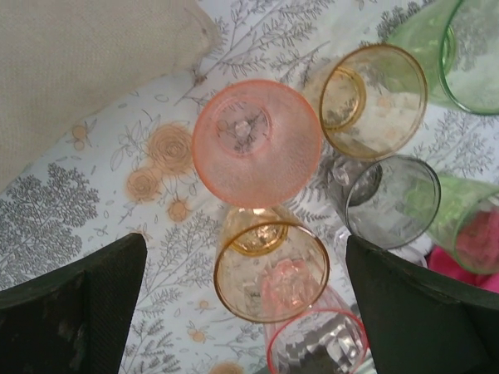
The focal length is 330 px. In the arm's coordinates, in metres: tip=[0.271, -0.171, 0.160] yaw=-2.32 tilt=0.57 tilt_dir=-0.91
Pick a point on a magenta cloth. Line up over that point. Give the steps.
Magenta cloth: pixel (496, 282)
Where the gripper would land: (236, 202)
Gap right in the picture ≈ 0.246 m
Gap up in the picture ≈ -0.104 m
Picture right, in the arm's axes = (cos(yaw), sin(yaw)) = (cos(-2.32), sin(-2.32)) = (-0.681, -0.732)
Picture up, in the arm's axes = (-sin(yaw), cos(yaw)) = (0.732, -0.681)
Move = gap right × picture right + gap up × picture up = 0.246 × (-0.681, -0.732) + (-0.104) × (0.732, -0.681) = (-0.244, -0.109) m
Goal = tip + move = (0.271, -0.171) + (-0.244, -0.109) = (0.027, -0.280) m
Distance to move = √((-0.244)² + (-0.109)²) = 0.267 m
Lined up before moving (within 0.02 m)? 0.267 ≥ 0.02, so no
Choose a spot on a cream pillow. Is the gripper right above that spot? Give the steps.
Cream pillow: pixel (59, 58)
Where the gripper would land: (236, 202)
Gap right in the picture ≈ -0.087 m
Gap up in the picture ≈ 0.082 m
Picture right, in the arm's axes = (cos(yaw), sin(yaw)) = (cos(-2.32), sin(-2.32)) = (-0.681, -0.732)
Picture up, in the arm's axes = (-sin(yaw), cos(yaw)) = (0.732, -0.681)
Move = gap right × picture right + gap up × picture up = -0.087 × (-0.681, -0.732) + 0.082 × (0.732, -0.681) = (0.119, 0.008) m
Goal = tip + move = (0.271, -0.171) + (0.119, 0.008) = (0.390, -0.163) m
Distance to move = √(0.119² + 0.008²) = 0.119 m
Lined up (within 0.02 m)? 0.119 ≥ 0.02, so no
